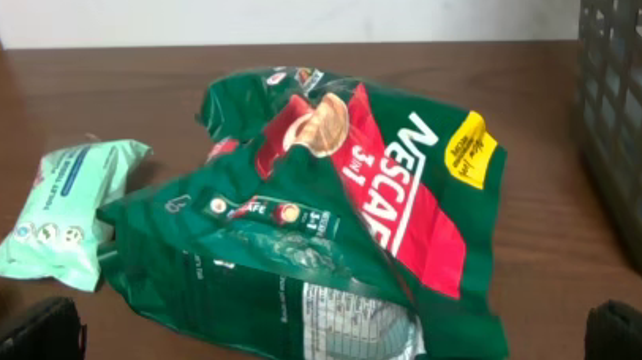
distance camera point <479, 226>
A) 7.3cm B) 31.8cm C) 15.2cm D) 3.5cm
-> B
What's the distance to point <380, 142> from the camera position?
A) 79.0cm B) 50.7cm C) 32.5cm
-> C
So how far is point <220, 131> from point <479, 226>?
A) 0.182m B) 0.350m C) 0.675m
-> A
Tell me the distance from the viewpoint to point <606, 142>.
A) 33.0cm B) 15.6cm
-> A
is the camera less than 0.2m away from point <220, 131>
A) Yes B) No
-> B
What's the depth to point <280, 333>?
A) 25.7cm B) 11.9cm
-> A
